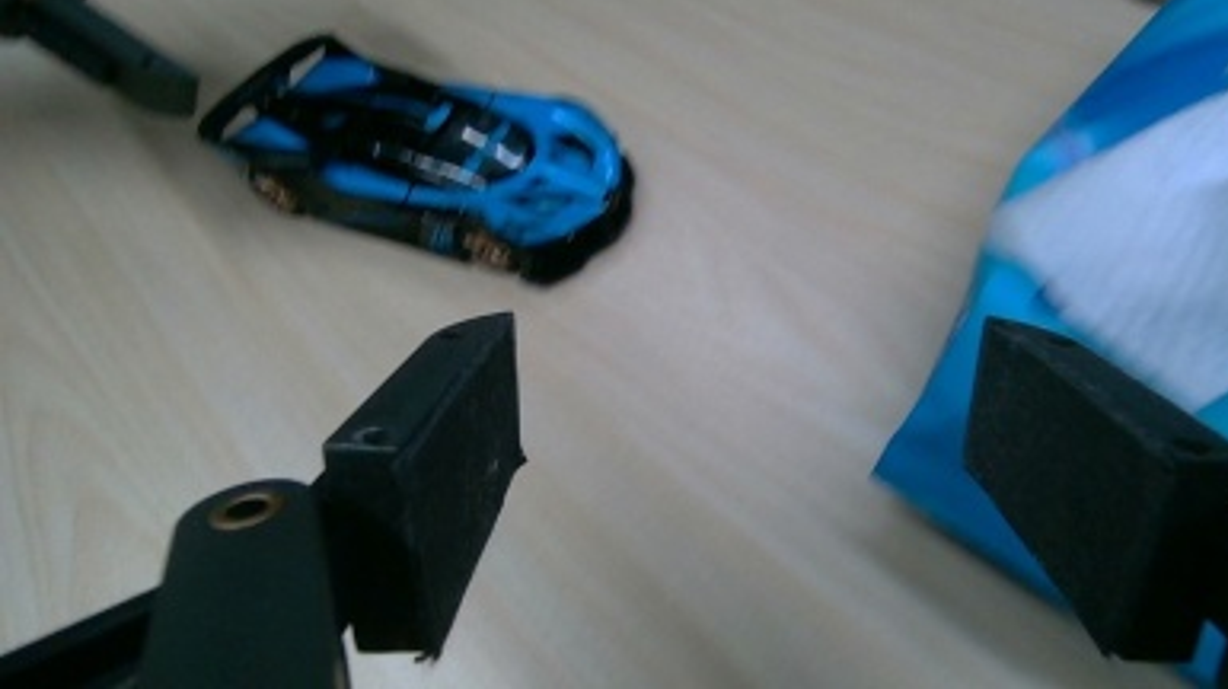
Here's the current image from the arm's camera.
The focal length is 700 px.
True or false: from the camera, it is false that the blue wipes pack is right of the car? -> false
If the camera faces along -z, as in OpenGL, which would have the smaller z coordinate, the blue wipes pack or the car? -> the car
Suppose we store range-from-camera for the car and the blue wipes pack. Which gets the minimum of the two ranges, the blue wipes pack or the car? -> the blue wipes pack
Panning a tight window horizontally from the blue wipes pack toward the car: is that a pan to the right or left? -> left
